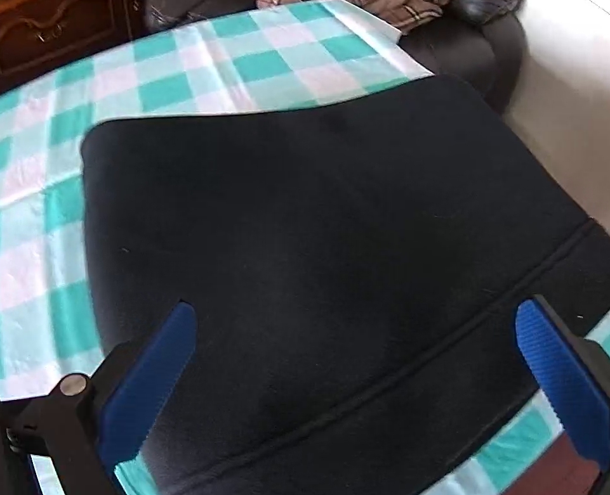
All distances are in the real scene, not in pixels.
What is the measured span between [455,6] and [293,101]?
67.7 cm

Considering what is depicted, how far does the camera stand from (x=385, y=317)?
215mm

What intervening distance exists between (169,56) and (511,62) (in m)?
0.795

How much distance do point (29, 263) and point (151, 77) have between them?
0.777ft

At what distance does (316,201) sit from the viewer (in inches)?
9.75

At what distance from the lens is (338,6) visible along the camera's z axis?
0.475 metres

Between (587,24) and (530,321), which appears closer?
(530,321)

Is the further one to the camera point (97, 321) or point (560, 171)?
point (560, 171)

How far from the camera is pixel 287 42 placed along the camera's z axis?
16.30 inches

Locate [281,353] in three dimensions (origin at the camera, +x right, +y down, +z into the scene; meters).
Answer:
(-0.013, 0.057, 0.204)

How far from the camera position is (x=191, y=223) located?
233mm

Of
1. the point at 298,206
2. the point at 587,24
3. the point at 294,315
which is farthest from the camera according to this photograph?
the point at 587,24

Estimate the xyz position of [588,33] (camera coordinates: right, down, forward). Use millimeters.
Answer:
(670, -494, 640)

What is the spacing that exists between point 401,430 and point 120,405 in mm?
154

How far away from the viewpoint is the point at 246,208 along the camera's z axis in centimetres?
24.2

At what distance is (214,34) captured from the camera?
1.390 feet

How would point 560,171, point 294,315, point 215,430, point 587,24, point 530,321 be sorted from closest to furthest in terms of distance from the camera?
1. point 530,321
2. point 215,430
3. point 294,315
4. point 587,24
5. point 560,171

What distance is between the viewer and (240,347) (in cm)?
20.3

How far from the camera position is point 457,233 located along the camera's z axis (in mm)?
240

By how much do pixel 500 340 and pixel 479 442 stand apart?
0.208ft

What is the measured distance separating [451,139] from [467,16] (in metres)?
0.686

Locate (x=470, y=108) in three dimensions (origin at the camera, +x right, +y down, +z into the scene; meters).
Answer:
(0.142, -0.118, 0.299)

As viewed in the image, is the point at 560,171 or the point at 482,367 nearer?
the point at 482,367
